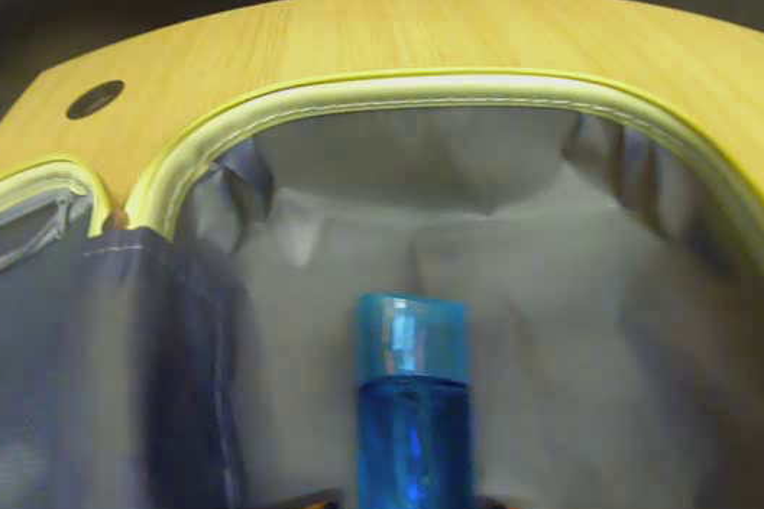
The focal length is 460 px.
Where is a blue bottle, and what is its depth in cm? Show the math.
Position in the image: (413, 330)
Opposite edges: (357, 481), (472, 479)
Size in pixels = √((472 − 357)² + (481 − 479)²) = 115 px
Real size ≈ 3.5 cm
Distance = focal length × real size / size in pixels = 460 × 3.5 / 115 = 14.0 cm
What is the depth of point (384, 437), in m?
0.135
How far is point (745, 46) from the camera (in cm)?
36.1
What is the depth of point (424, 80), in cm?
16.0
